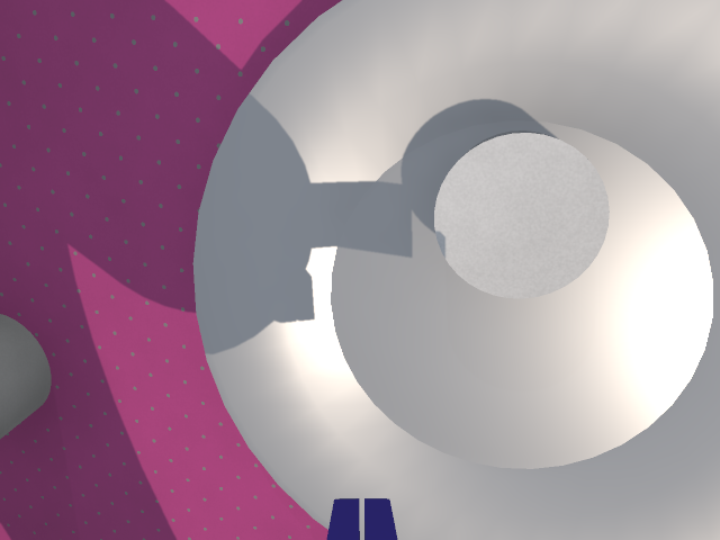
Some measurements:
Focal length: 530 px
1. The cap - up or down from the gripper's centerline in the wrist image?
up
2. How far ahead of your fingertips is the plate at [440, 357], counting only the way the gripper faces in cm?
6.4 centimeters
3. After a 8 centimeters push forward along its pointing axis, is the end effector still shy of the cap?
no
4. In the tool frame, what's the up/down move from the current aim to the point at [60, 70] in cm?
up: 8.7 centimeters
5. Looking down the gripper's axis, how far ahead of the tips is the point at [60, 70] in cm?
11.4 centimeters
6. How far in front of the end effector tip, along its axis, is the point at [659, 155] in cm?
5.7 centimeters
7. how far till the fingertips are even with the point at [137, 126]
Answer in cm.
10.5 centimeters
